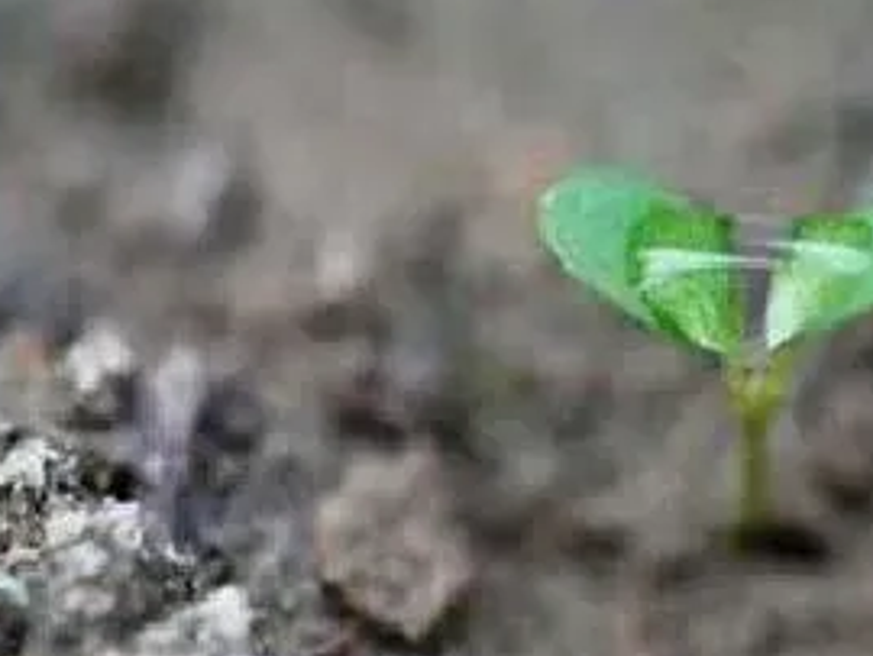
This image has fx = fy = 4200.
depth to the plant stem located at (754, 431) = 22cm.
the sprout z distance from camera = 21cm.
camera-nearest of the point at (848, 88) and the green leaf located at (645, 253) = The green leaf located at (645, 253).
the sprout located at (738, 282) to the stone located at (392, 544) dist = 3cm.
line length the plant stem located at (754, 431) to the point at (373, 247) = 4cm.
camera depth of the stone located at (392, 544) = 22cm.
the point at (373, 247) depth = 25cm.
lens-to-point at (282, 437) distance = 23cm.
